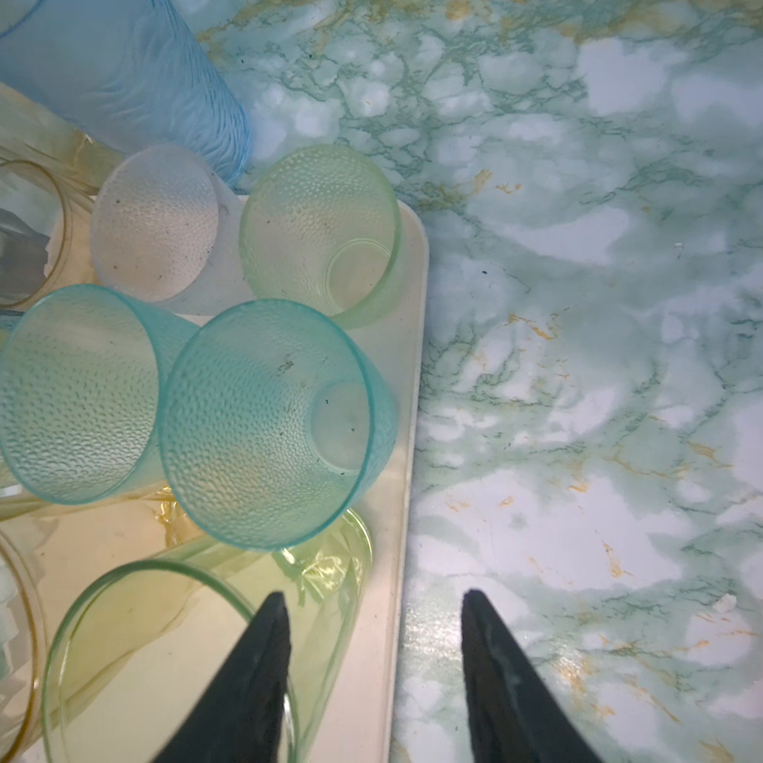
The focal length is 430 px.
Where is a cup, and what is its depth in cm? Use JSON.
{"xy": [320, 218], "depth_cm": 18.4}
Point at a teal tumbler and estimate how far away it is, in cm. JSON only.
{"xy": [91, 351], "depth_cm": 16.5}
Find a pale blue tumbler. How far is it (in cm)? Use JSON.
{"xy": [112, 61], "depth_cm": 17.8}
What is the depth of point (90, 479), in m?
0.162
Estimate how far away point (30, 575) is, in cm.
13.4
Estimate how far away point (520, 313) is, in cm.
24.2
